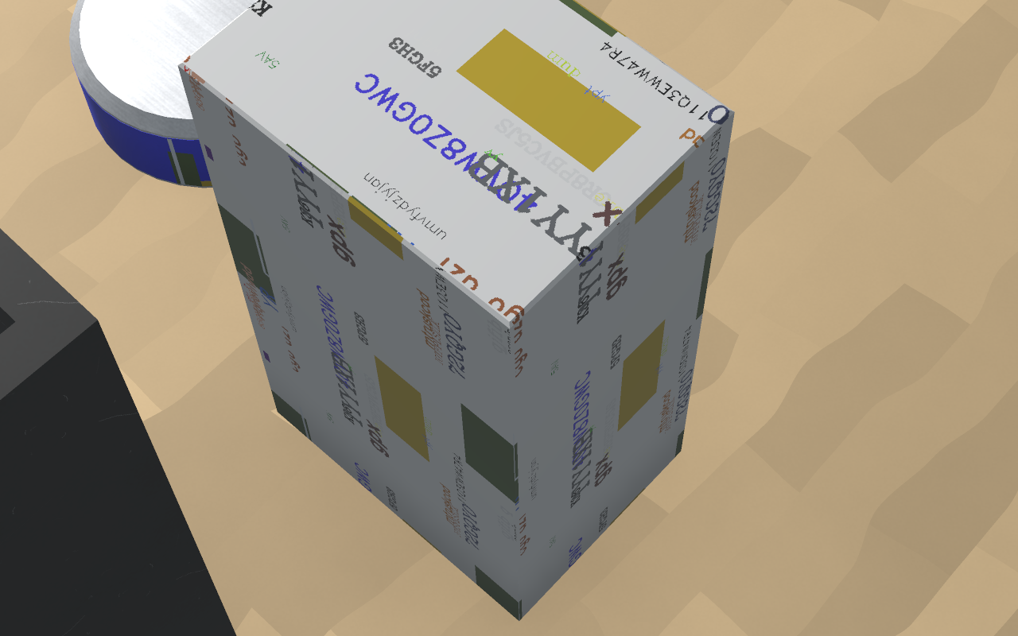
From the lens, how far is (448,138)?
37.3 cm

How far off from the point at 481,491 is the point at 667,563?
0.088 metres

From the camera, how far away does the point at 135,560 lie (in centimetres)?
36.0

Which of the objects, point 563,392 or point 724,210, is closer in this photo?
point 563,392

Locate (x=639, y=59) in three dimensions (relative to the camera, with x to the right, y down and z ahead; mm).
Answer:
(27, -55, 382)

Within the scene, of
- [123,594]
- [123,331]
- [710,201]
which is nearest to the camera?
[123,594]

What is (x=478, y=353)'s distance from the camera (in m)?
0.374

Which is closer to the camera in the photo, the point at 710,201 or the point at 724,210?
the point at 710,201

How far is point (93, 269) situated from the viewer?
1.821 ft

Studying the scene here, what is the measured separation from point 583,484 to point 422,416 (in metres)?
0.053

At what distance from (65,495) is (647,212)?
130 mm

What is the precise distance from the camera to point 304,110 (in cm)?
37.7

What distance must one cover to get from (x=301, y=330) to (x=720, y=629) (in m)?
0.143

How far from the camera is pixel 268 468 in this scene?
521 mm

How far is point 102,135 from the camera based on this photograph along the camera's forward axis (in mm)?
569

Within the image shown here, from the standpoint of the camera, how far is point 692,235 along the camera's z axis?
405mm

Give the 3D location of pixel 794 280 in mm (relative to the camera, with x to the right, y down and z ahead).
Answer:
(86, -11, 549)

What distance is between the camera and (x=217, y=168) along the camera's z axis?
413 mm

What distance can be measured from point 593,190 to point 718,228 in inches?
7.79

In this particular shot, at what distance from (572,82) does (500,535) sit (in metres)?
0.128

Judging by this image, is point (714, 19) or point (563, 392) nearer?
point (563, 392)

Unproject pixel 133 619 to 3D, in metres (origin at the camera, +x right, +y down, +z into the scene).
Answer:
(-0.078, 0.063, 0.377)

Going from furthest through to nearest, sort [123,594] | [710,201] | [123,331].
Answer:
[123,331], [710,201], [123,594]
